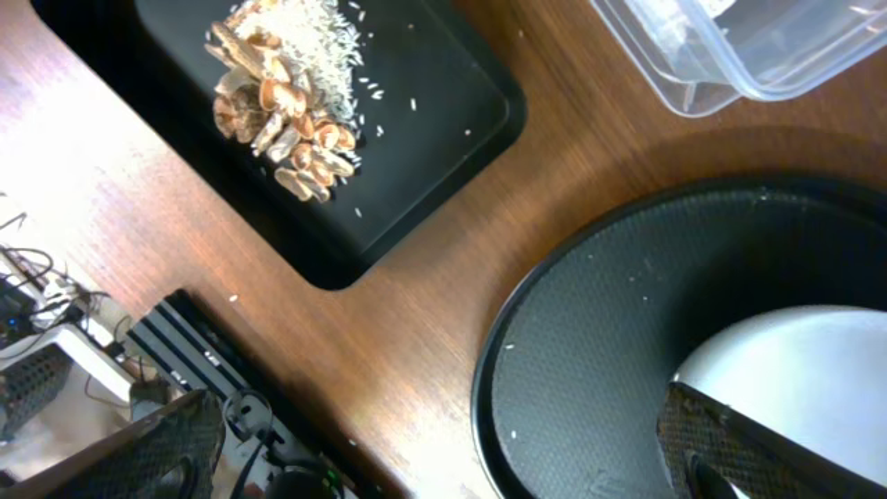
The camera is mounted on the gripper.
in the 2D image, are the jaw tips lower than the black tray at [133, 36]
Yes.
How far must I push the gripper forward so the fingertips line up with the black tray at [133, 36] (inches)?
Approximately 10.6 in.
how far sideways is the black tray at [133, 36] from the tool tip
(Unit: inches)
Left by 8.5 in.
